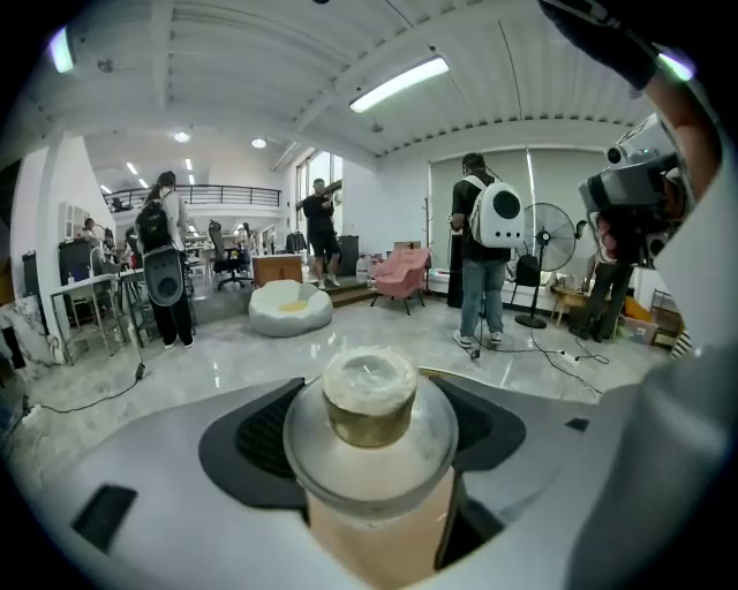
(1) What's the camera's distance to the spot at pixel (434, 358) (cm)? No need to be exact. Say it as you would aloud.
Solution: one hundred twenty-nine centimetres
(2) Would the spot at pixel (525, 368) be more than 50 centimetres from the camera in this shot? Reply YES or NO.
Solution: YES
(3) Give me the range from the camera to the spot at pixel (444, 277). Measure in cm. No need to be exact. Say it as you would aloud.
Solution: three hundred six centimetres
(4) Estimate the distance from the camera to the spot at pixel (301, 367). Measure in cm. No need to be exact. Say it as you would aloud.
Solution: one hundred eighteen centimetres
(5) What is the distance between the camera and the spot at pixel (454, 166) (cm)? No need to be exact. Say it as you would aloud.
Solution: two hundred sixty-four centimetres
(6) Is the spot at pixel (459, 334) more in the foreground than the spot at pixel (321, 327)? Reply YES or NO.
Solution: YES
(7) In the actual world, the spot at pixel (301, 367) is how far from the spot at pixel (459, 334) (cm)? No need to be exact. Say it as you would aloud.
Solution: one hundred forty-two centimetres
